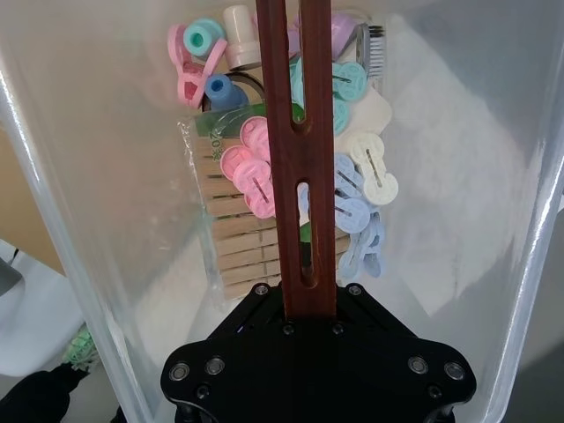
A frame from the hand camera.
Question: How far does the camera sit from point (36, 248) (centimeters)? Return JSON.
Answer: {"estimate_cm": 44.1}

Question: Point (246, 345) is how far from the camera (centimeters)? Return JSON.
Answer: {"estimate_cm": 11.6}

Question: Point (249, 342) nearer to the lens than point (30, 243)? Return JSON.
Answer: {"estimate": true}

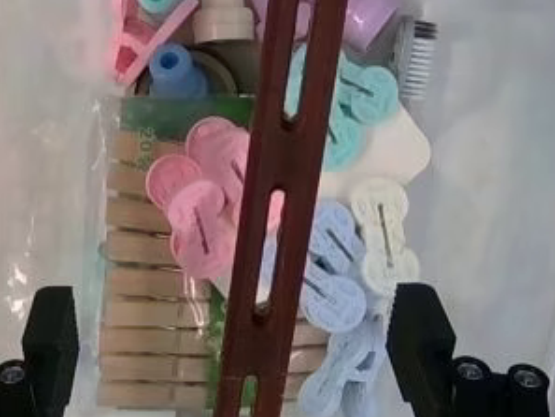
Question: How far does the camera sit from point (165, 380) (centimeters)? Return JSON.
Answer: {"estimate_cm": 35.0}

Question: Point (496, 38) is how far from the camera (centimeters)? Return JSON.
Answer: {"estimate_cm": 35.8}

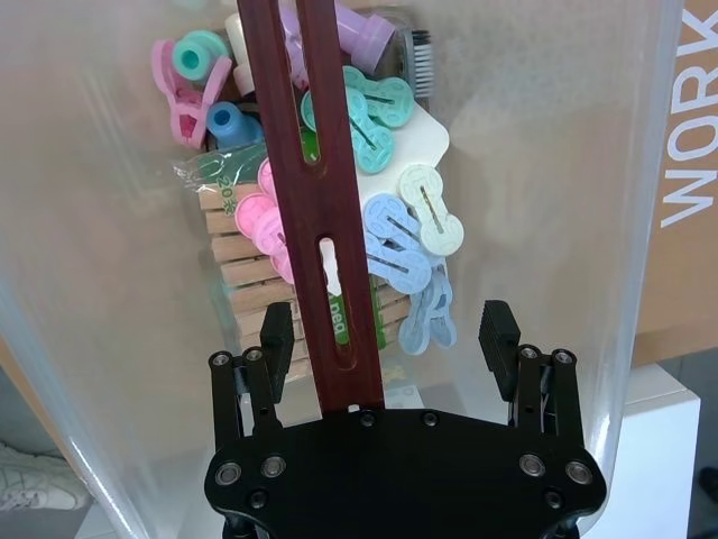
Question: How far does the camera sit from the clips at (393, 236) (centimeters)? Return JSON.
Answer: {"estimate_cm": 24.6}

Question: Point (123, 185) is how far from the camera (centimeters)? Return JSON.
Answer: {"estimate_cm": 24.8}

